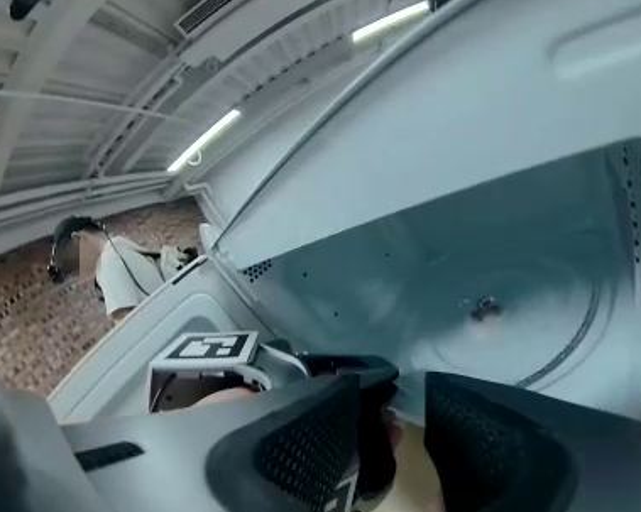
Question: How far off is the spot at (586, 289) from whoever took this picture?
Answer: Roughly 15 cm

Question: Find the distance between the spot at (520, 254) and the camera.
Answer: Roughly 24 cm

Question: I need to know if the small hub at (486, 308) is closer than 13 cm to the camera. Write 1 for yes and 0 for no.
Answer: 0

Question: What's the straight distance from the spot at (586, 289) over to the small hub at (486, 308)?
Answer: Roughly 11 cm

